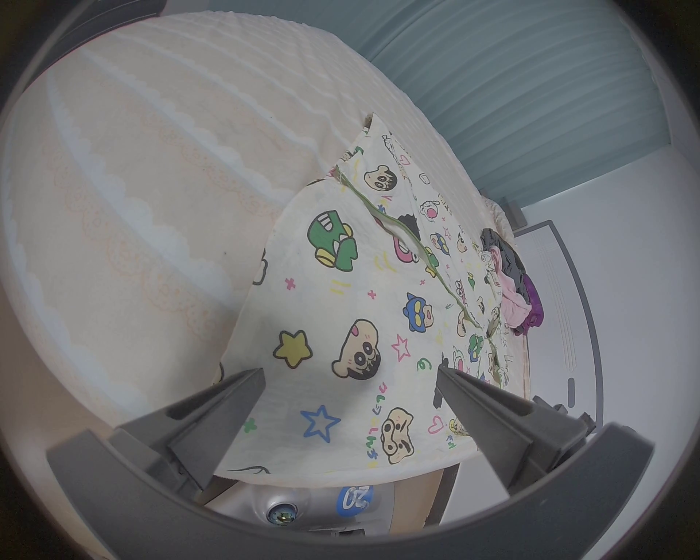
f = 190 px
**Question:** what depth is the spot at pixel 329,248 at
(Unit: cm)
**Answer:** 13.6

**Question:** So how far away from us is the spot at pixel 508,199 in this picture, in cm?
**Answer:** 135.7

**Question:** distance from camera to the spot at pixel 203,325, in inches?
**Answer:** 3.1

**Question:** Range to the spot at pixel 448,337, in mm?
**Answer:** 223

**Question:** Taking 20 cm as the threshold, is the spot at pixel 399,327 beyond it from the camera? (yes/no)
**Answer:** No

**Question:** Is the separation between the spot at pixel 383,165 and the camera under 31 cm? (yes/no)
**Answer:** Yes

